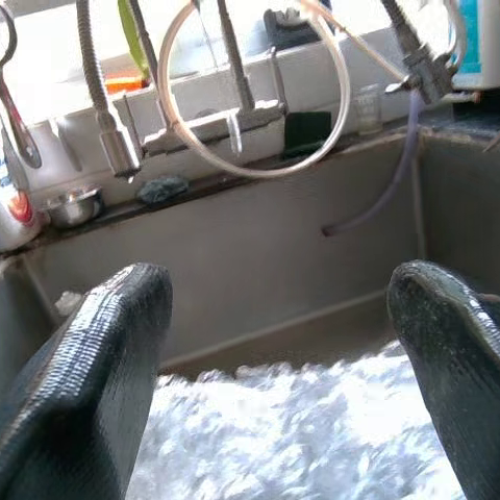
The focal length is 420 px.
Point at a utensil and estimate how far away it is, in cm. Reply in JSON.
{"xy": [74, 207], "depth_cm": 51.0}
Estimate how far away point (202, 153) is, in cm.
49.7
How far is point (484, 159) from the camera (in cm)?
43.0
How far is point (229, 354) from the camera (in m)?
0.585
